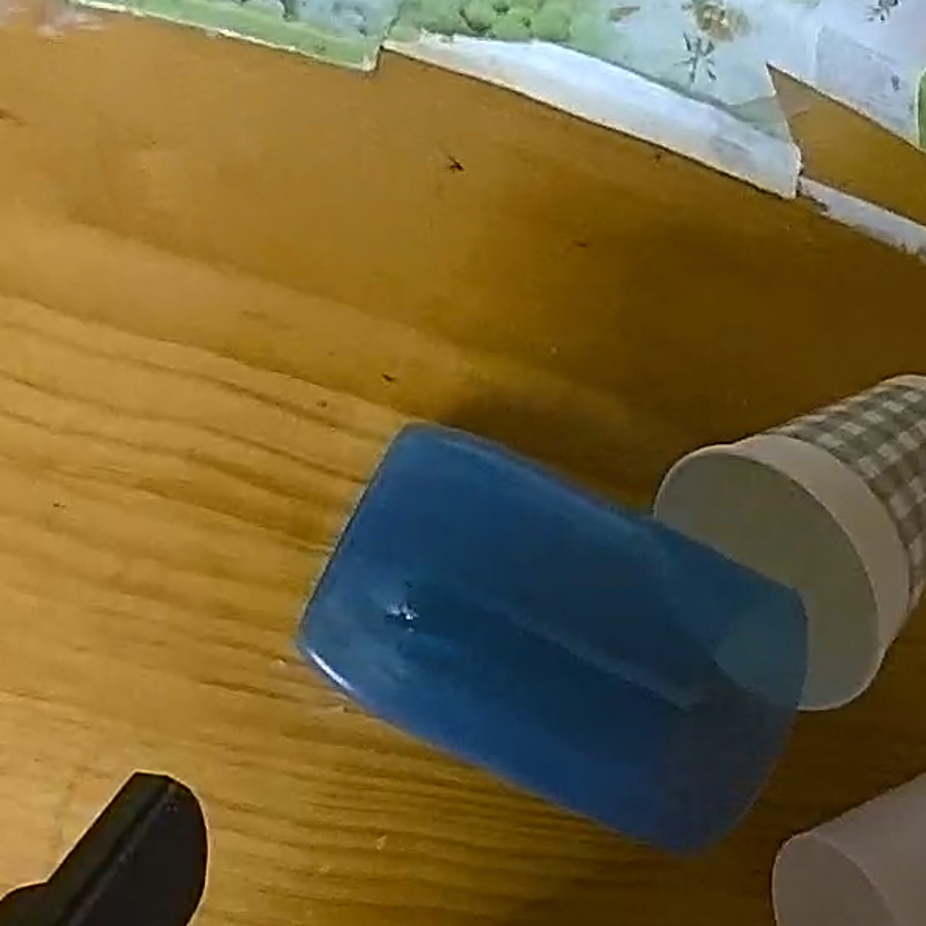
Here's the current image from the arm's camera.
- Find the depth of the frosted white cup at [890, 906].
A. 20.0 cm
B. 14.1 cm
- A
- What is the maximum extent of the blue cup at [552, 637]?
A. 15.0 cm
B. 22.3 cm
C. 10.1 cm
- C
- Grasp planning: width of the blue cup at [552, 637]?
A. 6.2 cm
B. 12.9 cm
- A
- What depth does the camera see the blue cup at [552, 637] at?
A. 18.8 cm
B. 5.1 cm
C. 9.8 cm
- A
